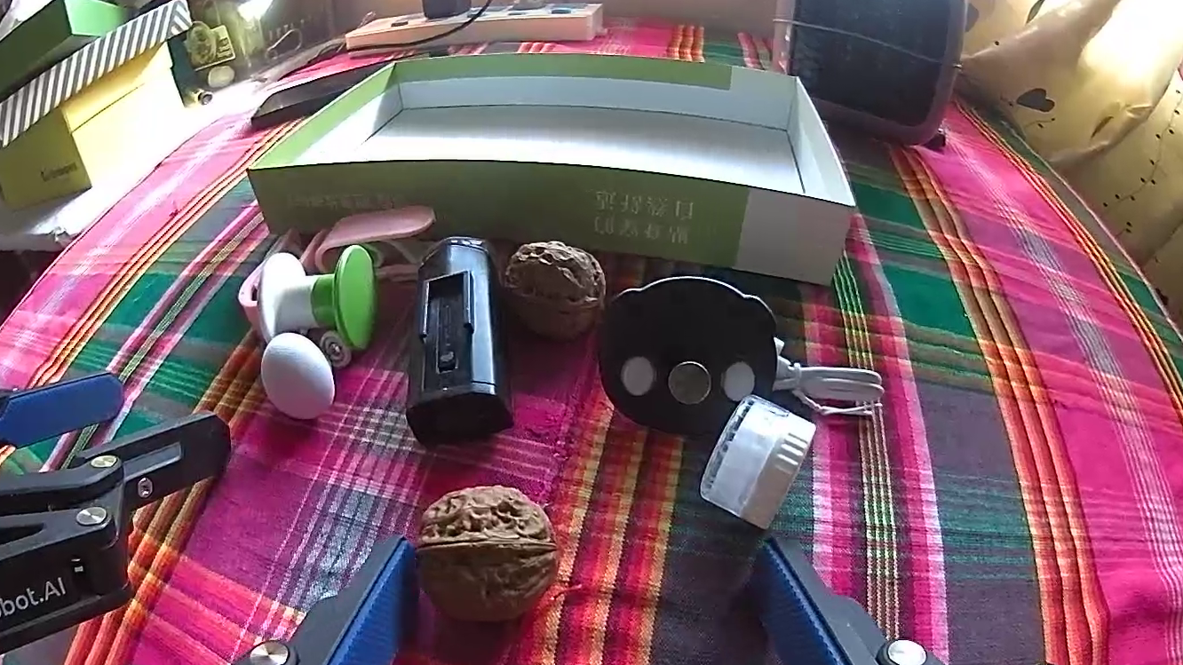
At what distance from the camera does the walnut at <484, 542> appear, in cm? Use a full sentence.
From where the picture was taken, the walnut at <484, 542> is about 10.3 centimeters away.
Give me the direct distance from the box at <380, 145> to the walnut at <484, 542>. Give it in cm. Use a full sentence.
The 3D distance between the box at <380, 145> and the walnut at <484, 542> comes to 25.1 centimeters.
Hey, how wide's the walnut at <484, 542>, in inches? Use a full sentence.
The span of the walnut at <484, 542> from edge to edge is 1.1 inches.
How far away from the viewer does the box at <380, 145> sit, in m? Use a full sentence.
Looking through the camera, the box at <380, 145> is about 0.264 meters away.
